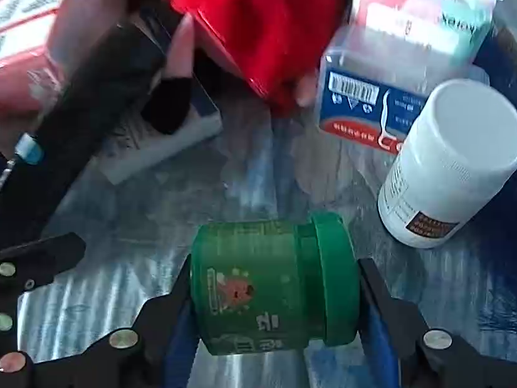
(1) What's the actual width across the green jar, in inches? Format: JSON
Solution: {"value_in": 1.7}
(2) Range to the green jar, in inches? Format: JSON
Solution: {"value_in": 3.6}
